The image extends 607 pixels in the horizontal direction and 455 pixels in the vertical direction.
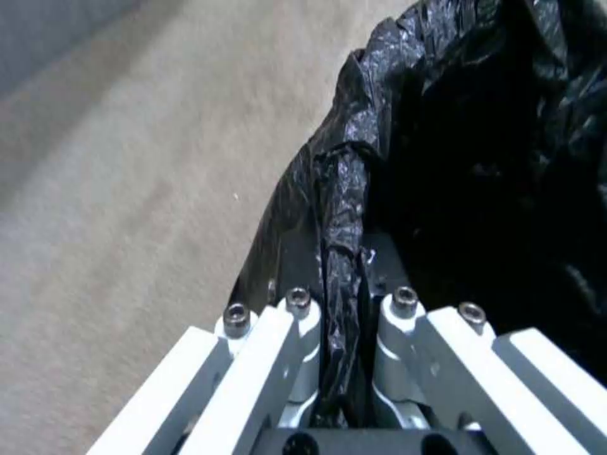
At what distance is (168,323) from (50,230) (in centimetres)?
17.7

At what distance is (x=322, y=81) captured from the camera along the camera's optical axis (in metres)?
0.580

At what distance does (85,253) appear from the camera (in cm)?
37.5

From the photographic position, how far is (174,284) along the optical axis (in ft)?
1.252

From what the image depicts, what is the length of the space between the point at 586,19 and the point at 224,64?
20.35 inches

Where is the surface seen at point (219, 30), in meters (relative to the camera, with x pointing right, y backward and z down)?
(-0.162, -0.585, -0.279)

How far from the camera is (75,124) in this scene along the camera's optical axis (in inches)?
17.51

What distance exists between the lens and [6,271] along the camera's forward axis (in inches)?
13.83

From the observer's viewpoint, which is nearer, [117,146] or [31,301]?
[31,301]

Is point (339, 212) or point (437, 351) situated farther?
point (339, 212)

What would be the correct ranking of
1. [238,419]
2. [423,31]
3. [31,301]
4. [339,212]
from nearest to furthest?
[238,419] → [339,212] → [423,31] → [31,301]

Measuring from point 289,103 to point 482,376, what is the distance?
0.514m

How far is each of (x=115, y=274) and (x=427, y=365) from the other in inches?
15.45

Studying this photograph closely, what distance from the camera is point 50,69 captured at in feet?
1.541

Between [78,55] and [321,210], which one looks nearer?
[321,210]

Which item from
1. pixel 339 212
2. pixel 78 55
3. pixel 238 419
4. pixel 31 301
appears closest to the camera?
pixel 238 419

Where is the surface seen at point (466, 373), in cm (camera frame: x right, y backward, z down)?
(3.6, -6.8, 2.4)

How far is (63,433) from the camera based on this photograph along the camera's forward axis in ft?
0.997

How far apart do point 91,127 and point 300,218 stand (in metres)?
0.460

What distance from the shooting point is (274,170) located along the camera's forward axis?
0.477 meters

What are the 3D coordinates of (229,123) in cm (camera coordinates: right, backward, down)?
(-12.1, -49.9, -12.5)

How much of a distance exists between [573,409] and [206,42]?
24.52 inches

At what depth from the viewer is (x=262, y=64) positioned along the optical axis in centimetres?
57.0
